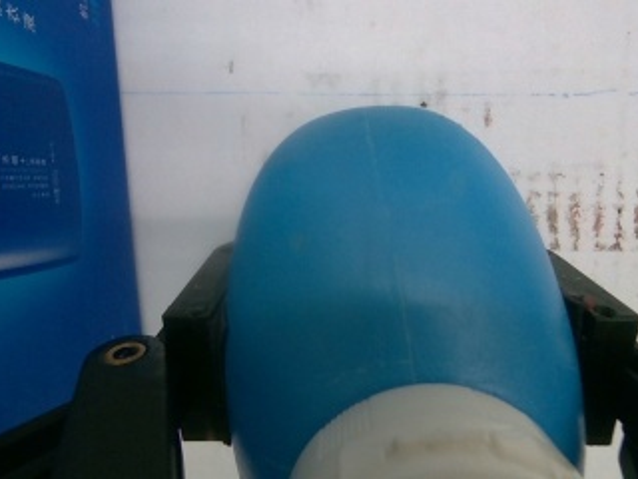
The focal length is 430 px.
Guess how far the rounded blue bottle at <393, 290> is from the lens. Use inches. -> 2.7 in
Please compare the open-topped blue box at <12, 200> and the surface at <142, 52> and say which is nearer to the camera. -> the open-topped blue box at <12, 200>
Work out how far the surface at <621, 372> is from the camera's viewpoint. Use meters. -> 0.074 m
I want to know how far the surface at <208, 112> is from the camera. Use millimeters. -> 212 mm
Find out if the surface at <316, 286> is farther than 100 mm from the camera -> nope
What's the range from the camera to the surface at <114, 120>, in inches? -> 8.1 in
